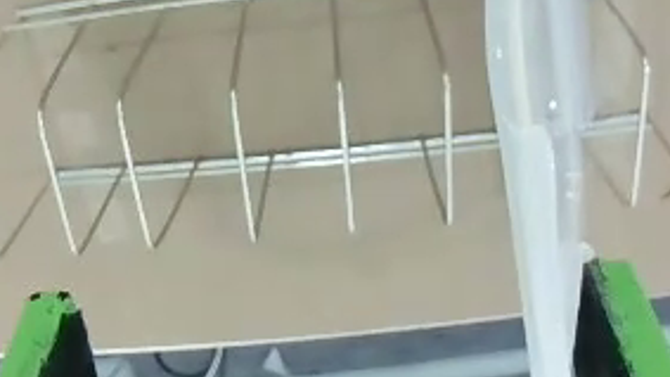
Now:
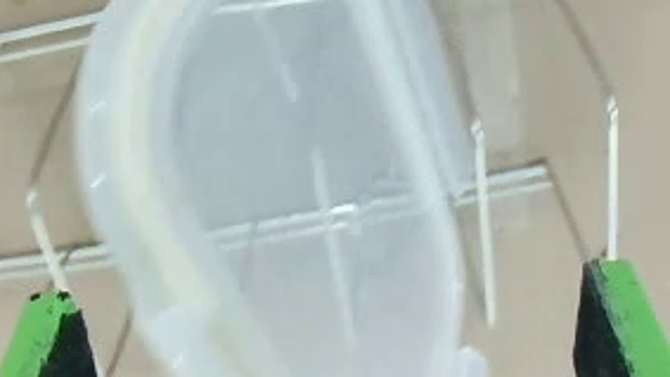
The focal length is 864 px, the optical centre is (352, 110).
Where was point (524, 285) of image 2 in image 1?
[613, 208]
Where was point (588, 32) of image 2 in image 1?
out of view
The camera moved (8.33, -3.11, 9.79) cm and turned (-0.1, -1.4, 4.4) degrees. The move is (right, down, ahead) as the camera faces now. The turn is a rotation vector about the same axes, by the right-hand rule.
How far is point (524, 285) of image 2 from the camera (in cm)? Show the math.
In image 1: (613, 208)
Lens distortion: too large to triangulate
Depth ≈ 34.2 cm
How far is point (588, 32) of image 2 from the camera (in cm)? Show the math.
In image 1: out of view, so can't triangulate
Depth ≈ 29.4 cm
